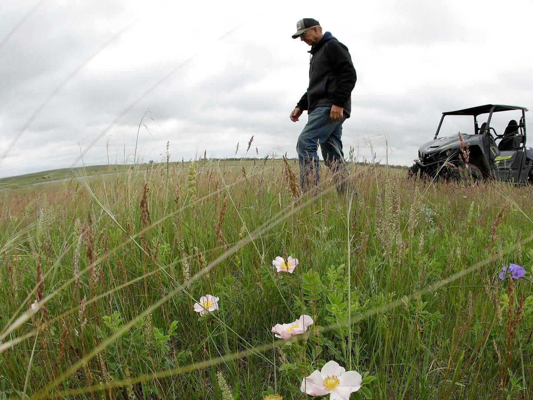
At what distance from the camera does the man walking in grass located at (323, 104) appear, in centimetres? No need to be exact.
440 cm

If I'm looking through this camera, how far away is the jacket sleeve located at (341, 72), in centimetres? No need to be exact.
432 cm

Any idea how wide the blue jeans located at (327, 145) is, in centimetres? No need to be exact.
45 cm

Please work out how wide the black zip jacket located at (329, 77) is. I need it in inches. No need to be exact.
19 in

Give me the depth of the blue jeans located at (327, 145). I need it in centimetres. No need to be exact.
461 cm

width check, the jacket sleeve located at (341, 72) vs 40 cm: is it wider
nope

